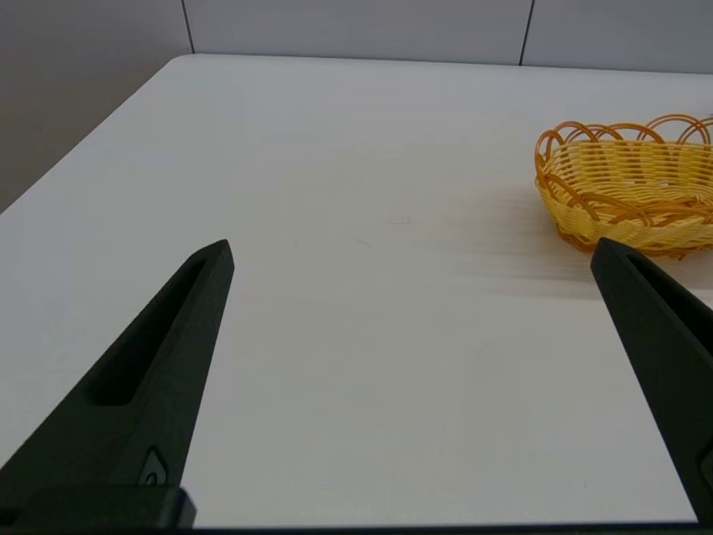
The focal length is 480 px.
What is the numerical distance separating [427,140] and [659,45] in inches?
14.00

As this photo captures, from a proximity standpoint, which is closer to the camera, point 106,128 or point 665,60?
point 106,128

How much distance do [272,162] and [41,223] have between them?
0.17 m

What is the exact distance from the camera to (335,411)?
0.22 m

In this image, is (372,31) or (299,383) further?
(372,31)

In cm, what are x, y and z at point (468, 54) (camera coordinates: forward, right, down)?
(57.3, 13.5, -25.7)

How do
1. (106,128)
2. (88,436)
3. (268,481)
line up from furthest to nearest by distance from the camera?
(106,128)
(268,481)
(88,436)

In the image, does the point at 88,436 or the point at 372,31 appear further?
the point at 372,31

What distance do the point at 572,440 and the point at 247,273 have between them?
19.8 centimetres

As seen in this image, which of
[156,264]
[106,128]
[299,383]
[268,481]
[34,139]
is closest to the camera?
[268,481]

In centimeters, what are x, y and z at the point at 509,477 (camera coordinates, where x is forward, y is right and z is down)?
(19.5, 6.4, 8.8)

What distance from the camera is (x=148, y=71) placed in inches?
23.94

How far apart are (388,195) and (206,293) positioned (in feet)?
0.88

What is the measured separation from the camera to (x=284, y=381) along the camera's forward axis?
235 mm

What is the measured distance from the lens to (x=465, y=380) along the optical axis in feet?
0.76

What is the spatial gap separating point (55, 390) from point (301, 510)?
0.442ft

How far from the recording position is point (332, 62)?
1.911ft

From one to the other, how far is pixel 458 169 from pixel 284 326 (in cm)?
20.8

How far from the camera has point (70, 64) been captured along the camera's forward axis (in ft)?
1.99

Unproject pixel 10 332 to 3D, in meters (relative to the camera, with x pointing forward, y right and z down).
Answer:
(0.262, -0.183, 0.035)

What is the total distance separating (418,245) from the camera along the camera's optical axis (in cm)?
31.3

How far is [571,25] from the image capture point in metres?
0.54

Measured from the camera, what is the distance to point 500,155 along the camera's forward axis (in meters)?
0.41
